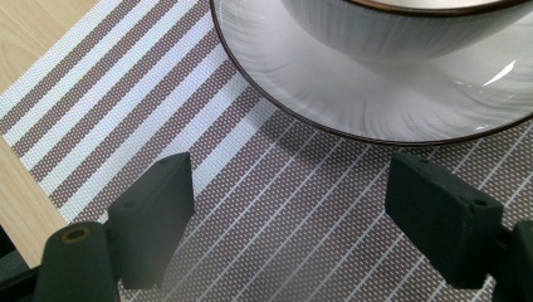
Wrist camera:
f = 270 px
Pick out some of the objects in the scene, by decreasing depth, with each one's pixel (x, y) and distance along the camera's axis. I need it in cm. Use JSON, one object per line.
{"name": "striped placemat", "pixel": [287, 209], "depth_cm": 14.0}
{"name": "white ceramic plate", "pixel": [484, 88], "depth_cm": 12.8}
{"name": "white ceramic bowl", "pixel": [371, 30], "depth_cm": 8.7}

